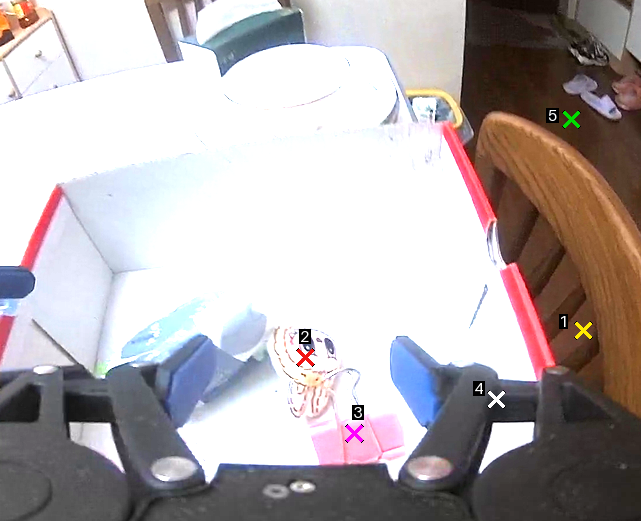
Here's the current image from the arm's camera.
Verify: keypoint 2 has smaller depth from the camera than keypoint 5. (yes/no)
Yes
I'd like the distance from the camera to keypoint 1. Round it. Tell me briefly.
I'd estimate 38 centimetres.
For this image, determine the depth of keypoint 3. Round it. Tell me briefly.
It's roughly 24 centimetres from the lens.
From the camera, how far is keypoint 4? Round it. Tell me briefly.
It's 9 centimetres away.
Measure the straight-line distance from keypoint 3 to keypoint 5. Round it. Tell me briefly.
Somewhere around 194 centimetres.
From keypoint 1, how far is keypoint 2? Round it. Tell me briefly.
Looks like 31 centimetres.
